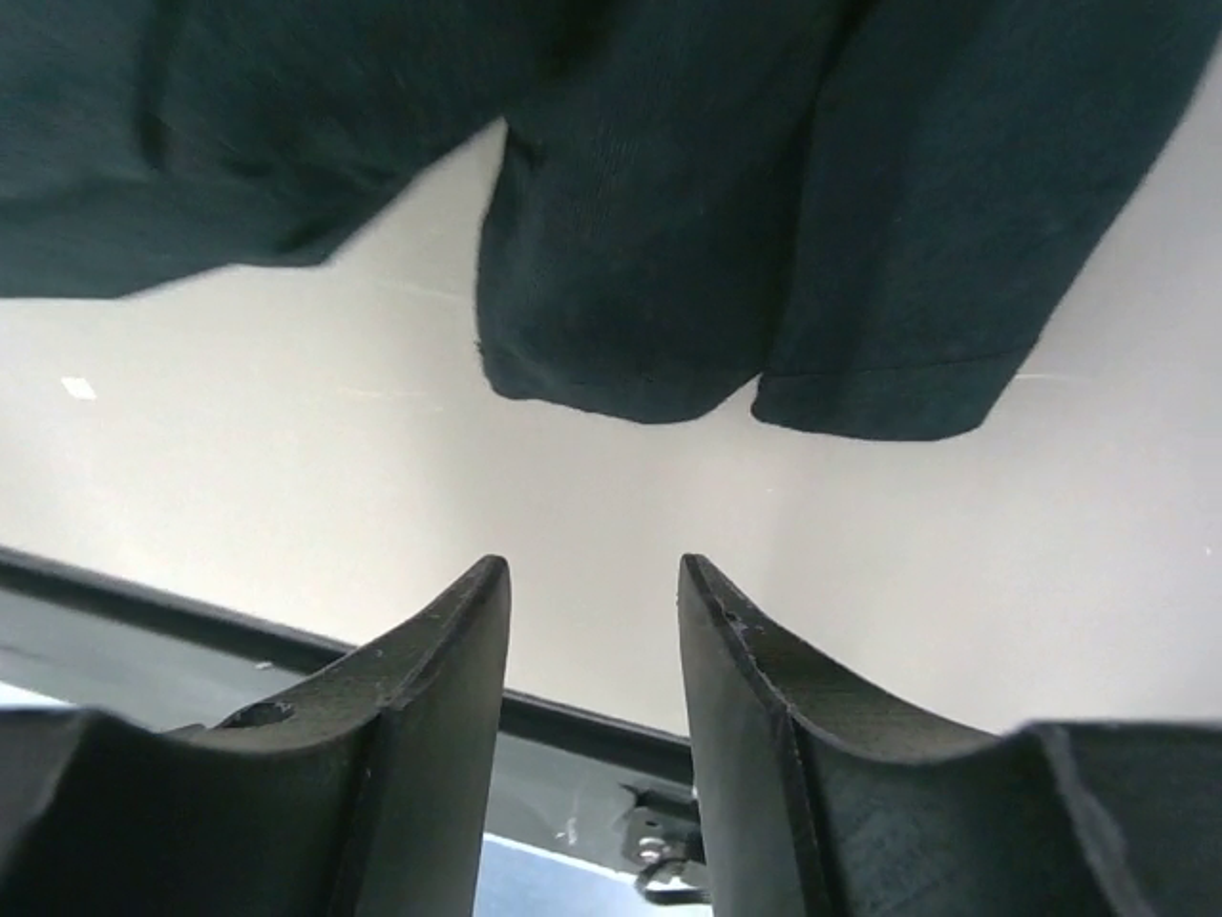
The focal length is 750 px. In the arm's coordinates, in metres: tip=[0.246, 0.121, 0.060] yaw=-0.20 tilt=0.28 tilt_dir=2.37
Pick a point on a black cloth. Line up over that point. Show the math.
Black cloth: pixel (842, 199)
Going straight down, the gripper lands at: (644, 413)
Error right in the picture ≈ 0.034 m
Error up in the picture ≈ 0.068 m
Picture right, in the arm's axes = (cos(yaw), sin(yaw)) = (cos(-0.20), sin(-0.20)) = (0.980, -0.199)
Picture up, in the arm's axes = (-sin(yaw), cos(yaw)) = (0.199, 0.980)
Move = error right × picture right + error up × picture up = 0.034 × (0.980, -0.199) + 0.068 × (0.199, 0.980) = (0.047, 0.060) m
Goal = tip + move = (0.246, 0.121) + (0.047, 0.060) = (0.293, 0.181) m
Length of the move = √(0.047² + 0.060²) = 0.076 m
Already lined up (within 0.02 m)? 0.076 ≥ 0.02, so no
